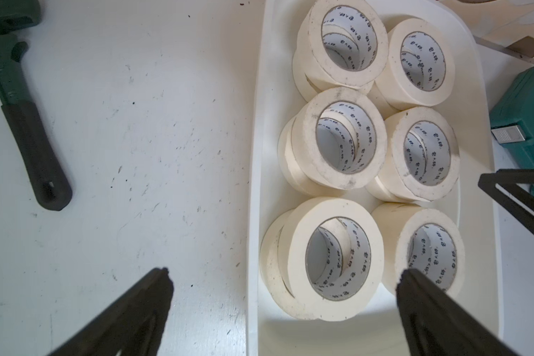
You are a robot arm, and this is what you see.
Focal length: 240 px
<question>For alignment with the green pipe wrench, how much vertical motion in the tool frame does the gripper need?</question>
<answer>9.5 centimeters up</answer>
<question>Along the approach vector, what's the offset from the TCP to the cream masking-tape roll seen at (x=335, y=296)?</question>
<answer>9.4 centimeters</answer>
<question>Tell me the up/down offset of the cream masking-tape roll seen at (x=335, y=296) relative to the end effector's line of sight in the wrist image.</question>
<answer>15.9 centimeters down</answer>
